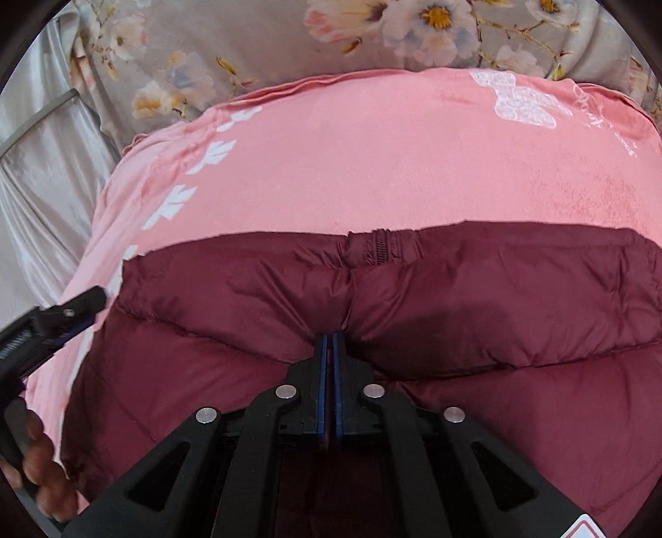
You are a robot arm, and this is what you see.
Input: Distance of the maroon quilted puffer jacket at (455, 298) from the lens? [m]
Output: 0.097 m
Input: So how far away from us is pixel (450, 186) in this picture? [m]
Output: 0.200 m
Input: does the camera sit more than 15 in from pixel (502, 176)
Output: no
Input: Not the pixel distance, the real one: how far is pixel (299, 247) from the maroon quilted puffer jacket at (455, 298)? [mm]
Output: 90 mm
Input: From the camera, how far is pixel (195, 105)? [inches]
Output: 20.0 in
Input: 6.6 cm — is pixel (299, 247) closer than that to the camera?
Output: no
